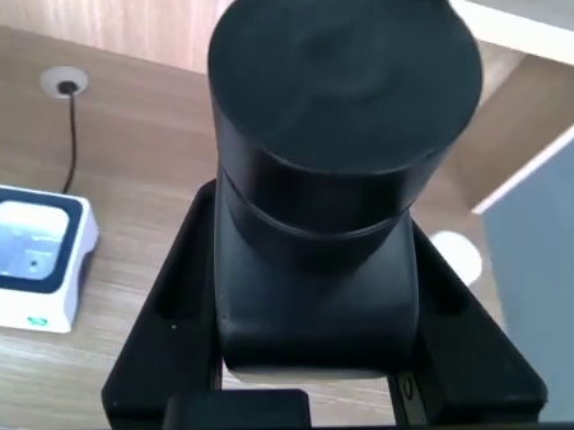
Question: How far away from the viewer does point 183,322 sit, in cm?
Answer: 8.0 centimetres

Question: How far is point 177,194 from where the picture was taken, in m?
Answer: 0.499 metres

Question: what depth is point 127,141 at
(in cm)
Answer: 51.5 centimetres

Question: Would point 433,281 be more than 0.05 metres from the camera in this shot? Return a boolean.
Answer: True

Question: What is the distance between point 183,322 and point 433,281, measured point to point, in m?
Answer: 0.054 metres

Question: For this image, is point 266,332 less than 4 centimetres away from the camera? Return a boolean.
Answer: False

